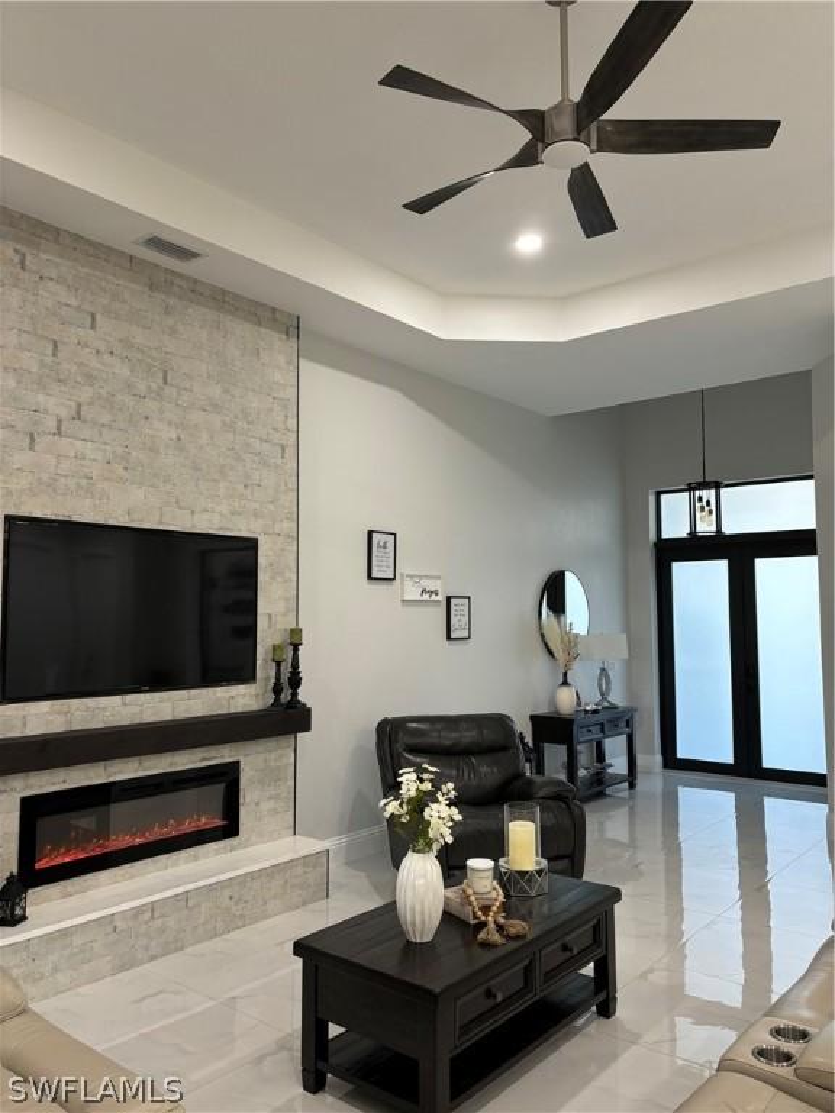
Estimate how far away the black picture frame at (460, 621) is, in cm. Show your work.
Opposite edges: (458, 595), (458, 642)
Actual size ~ 34.5 cm
Apparent size = 642 - 595 = 47 px
Focal length ~ 820 px
Distance = focal length * actual size / apparent size = 820 * 34.5 / 47 = 601.9 cm
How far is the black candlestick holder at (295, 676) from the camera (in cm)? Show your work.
Opposite edges: (295, 643), (295, 708)
Actual size ~ 36.8 cm
Apparent size = 708 - 643 = 65 px
Distance = focal length * actual size / apparent size = 820 * 36.8 / 65 = 464.2 cm
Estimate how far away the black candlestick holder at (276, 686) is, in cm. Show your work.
Opposite edges: (278, 660), (277, 706)
Actual size ~ 26.0 cm
Apparent size = sqrt((278 - 277)**2 + (706 - 660)**2) = 46 px
Distance = focal length * actual size / apparent size = 820 * 26.0 / 46 = 463.5 cm
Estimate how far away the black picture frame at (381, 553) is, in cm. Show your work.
Opposite edges: (381, 530), (381, 582)
Actual size ~ 34.0 cm
Apparent size = 582 - 530 = 52 px
Distance = focal length * actual size / apparent size = 820 * 34.0 / 52 = 536.2 cm
